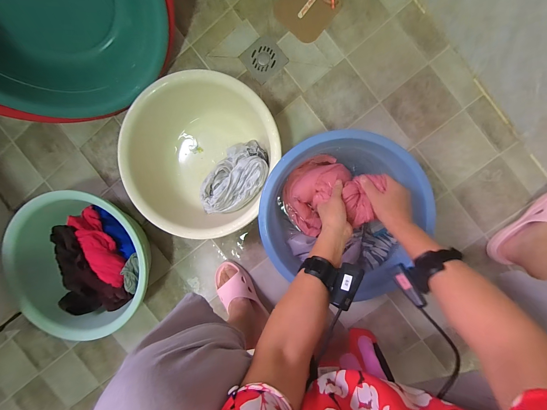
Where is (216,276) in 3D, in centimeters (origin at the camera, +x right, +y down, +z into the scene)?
(-16.6, 21.0, 71.0)

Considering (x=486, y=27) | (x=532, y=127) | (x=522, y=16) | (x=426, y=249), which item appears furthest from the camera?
(x=532, y=127)

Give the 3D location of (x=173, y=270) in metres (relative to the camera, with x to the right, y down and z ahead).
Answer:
(-0.302, 0.199, 0.739)

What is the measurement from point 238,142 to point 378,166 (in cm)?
37.7

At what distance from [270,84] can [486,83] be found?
1.762 feet

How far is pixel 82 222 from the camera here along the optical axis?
2.169 ft

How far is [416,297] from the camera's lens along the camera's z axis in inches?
14.93

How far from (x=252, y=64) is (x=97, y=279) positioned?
0.719 metres

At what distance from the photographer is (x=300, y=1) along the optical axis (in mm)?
638

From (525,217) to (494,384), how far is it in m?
0.532

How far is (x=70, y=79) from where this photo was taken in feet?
2.114

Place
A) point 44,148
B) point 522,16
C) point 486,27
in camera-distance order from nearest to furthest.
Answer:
point 522,16, point 486,27, point 44,148

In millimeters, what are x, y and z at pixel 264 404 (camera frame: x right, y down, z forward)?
(-9, 205, 250)

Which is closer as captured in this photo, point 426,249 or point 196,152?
point 426,249

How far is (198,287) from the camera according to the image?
0.744m

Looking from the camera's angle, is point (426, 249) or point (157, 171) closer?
point (426, 249)

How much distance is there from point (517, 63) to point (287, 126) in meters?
0.506

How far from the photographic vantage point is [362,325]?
2.286ft

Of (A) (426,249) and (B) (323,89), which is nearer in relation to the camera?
(A) (426,249)

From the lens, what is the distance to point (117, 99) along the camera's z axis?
0.698m

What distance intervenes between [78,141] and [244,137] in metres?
0.505

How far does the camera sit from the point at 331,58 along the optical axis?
650mm

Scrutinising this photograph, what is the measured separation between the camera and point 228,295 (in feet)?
2.232
